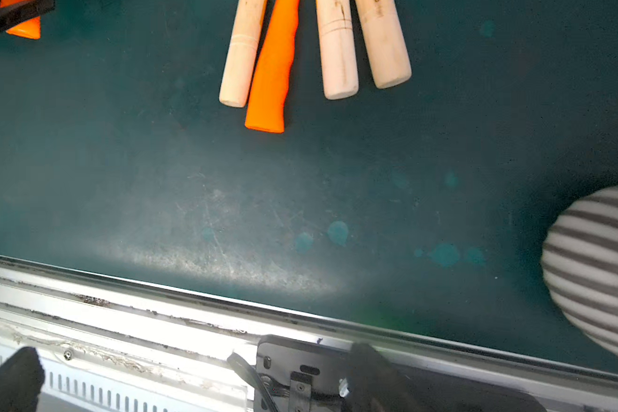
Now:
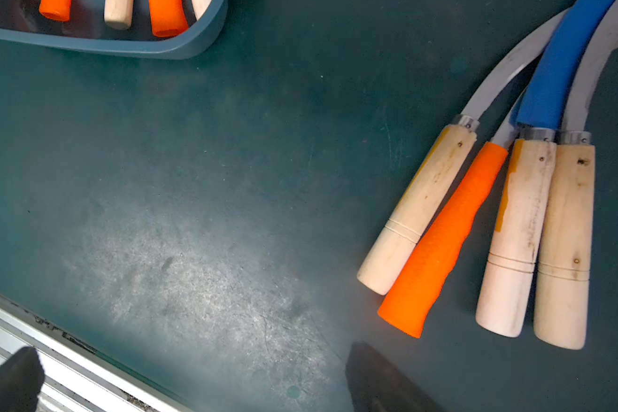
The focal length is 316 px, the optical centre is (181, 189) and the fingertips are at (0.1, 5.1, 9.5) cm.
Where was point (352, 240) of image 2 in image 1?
[215, 76]
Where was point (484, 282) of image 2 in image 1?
[320, 57]
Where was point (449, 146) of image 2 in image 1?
out of view
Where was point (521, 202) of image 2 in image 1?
out of view
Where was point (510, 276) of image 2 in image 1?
[331, 38]
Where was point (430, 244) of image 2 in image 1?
[266, 44]
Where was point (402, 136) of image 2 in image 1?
out of view
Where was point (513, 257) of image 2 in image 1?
[328, 21]
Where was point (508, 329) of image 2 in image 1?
[343, 86]
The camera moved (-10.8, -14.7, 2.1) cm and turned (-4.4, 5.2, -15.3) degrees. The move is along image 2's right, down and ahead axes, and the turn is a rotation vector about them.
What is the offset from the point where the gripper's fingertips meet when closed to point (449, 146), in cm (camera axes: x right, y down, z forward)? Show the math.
Match in image 1: out of view, so can't triangulate
Depth ~ 22.6 cm
Right of the camera ~ 19.1 cm
Down from the camera ~ -2.8 cm
Offset = (right, down, depth) - fingertips = (19.1, -2.8, 22.6) - (0.1, 5.1, 9.5) = (19.0, -7.9, 13.1) cm
Would the fingertips close on that exact spot? no
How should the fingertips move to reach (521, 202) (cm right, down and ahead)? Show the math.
Match in image 1: out of view, so can't triangulate
Depth ~ 21.5 cm
Right of the camera = (x - centre x) * depth / focal length = (521 - 181) * 21.5 / 316 = 23.1 cm
Down from the camera = (y - centre y) * depth / focal length = (202 - 189) * 21.5 / 316 = 0.9 cm
Offset = (right, down, depth) - fingertips = (23.1, 0.9, 21.5) - (0.1, 5.1, 9.5) = (23.0, -4.2, 12.0) cm
Would the fingertips close on that exact spot? no
